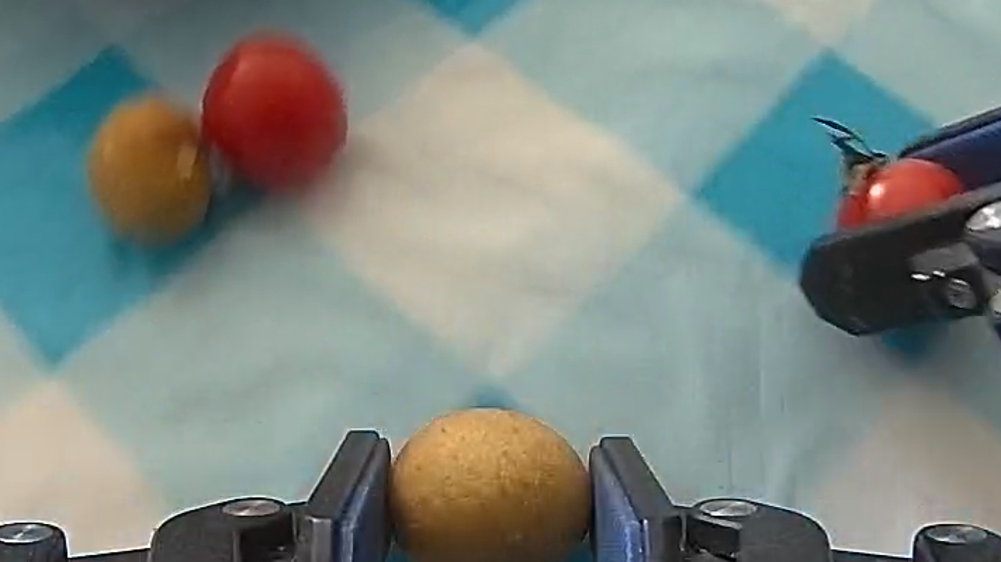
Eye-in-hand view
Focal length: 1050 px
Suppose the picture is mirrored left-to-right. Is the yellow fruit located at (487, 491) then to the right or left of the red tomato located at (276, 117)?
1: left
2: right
1
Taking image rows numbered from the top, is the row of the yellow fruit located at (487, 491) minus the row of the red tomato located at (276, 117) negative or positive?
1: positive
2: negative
1
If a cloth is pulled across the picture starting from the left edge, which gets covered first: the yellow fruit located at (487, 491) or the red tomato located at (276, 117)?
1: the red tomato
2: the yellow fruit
1
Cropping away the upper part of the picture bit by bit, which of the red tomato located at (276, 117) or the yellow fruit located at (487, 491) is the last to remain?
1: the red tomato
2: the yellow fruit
2
